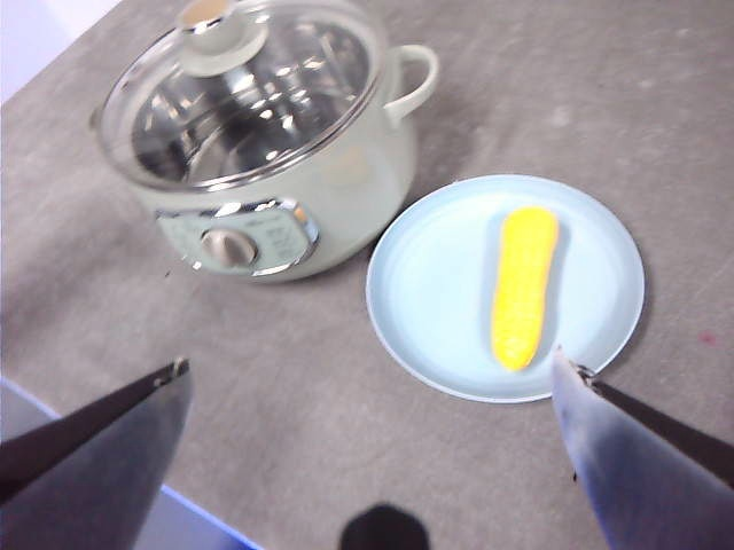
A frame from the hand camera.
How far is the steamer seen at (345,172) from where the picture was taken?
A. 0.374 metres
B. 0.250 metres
A.
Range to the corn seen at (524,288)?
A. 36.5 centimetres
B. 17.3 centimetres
A.
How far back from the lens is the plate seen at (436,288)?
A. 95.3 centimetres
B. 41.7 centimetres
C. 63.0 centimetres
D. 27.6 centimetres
B.
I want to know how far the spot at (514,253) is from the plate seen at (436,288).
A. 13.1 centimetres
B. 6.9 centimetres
B.
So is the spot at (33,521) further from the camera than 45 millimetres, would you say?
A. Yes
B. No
A.
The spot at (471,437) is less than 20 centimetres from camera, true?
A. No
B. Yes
A.
